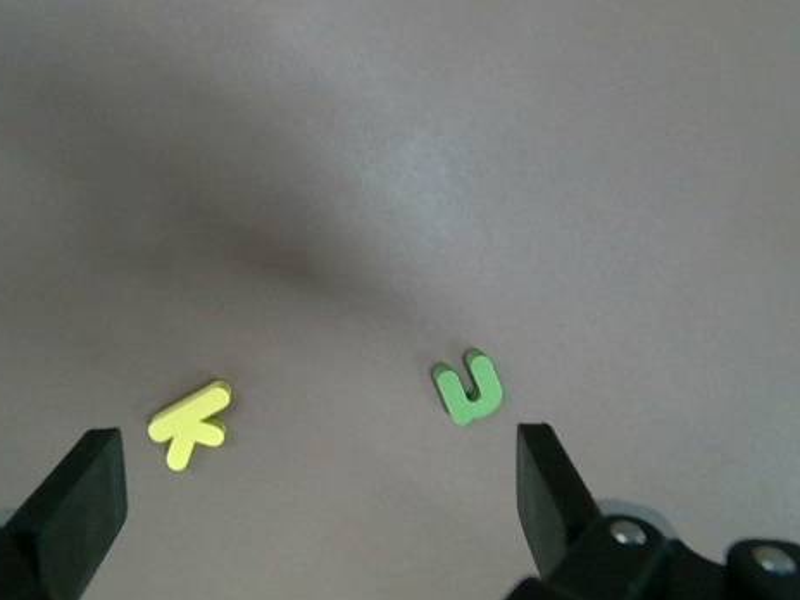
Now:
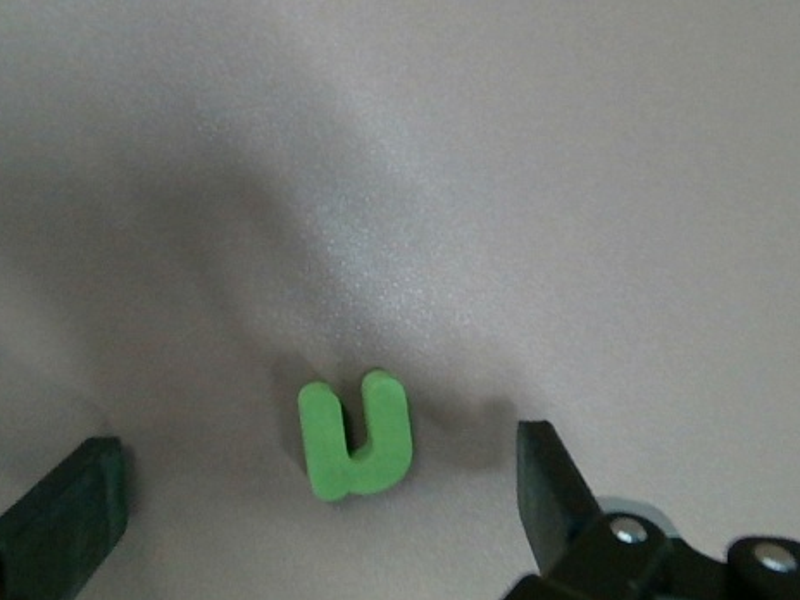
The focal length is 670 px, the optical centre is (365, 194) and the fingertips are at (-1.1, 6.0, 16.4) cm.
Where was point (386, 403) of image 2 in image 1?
[482, 369]
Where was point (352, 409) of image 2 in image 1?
[464, 374]
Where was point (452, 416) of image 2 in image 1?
[521, 365]
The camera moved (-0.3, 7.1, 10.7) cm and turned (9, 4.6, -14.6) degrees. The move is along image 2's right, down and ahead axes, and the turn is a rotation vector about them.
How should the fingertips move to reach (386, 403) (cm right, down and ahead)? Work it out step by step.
In image 1: (482, 369)
Lens distortion: small
Corrected for the turn = (482, 369) rotated by (-9, -4.6, 14.6) degrees = (369, 503)
Shift in y = 503 - 403 = 100 px
Pixels from centre = 503 - 194 = 309 px
Depth = (focal length · move down - pixels from centre · move ahead) / shift = (670 · 7.1 - 309 · 10.7) / 100 = (4757 - 3306.3) / 100 = 1450.7 / 100 = 14.5 cm
Right of the camera = (x - centre x) · depth / focal length = (386 - 365) · 14.5 / 670 = 0.5 cm
Down from the camera = (y - centre y) · depth / focal length = (403 - 194) · 14.5 / 670 = 4.5 cm
Offset = (right, down, depth) - fingertips = (0.5, 4.5, 14.5) - (-1.1, 6.0, 16.4) = (1.6, -1.5, -1.9) cm
If I closed now, would that point be between the fingertips? maybe
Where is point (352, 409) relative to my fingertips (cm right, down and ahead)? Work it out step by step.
In image 1: (464, 374)
Lens distortion: small
Corrected for the turn = (464, 374) rotated by (-9, -4.6, 14.6) degrees = (349, 504)
Shift in y = 504 - 409 = 95 px
Pixels from centre = 504 - 194 = 310 px
Depth = (focal length · move down - pixels from centre · move ahead) / shift = (670 · 7.1 - 310 · 10.7) / 95 = (4757 - 3317) / 95 = 1440 / 95 = 15.2 cm
Right of the camera = (x - centre x) · depth / focal length = (352 - 365) · 15.2 / 670 = -0.3 cm
Down from the camera = (y - centre y) · depth / focal length = (409 - 194) · 15.2 / 670 = 4.9 cm
Offset = (right, down, depth) - fingertips = (-0.3, 4.9, 15.2) - (-1.1, 6.0, 16.4) = (0.8, -1.1, -1.2) cm
If I closed now, would that point be between the fingertips? maybe
